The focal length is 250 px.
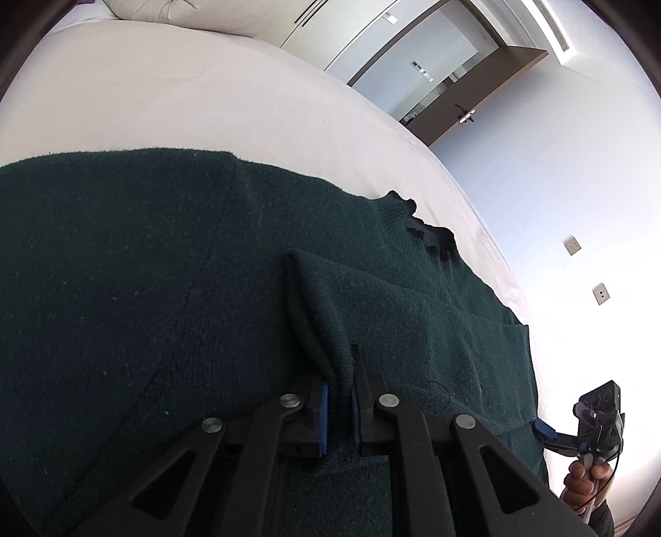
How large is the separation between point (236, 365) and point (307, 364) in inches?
1.17

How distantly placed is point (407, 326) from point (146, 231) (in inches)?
5.49

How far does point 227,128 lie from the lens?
5.78 inches

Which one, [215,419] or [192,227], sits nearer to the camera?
[215,419]

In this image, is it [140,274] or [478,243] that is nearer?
[140,274]

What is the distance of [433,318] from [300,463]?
12.7 cm

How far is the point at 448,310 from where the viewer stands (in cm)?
18.8

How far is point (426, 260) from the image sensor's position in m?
0.21

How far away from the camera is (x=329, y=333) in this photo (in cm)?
10.2

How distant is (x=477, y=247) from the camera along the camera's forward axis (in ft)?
1.55

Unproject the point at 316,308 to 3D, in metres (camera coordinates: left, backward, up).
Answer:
(0.006, -0.106, -0.009)

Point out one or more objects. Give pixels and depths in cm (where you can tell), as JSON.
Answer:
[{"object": "brown door", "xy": [467, 111], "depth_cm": 159.1}, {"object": "white bed", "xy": [144, 95]}, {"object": "dark green knit sweater", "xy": [165, 289], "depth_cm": 7.6}]

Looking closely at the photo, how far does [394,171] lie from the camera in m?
0.35

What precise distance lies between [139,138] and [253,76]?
27.4cm

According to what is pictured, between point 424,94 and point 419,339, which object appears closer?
point 419,339

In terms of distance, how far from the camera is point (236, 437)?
61mm

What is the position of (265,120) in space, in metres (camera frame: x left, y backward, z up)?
(0.059, -0.189, 0.151)

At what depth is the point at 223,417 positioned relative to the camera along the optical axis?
0.07 meters
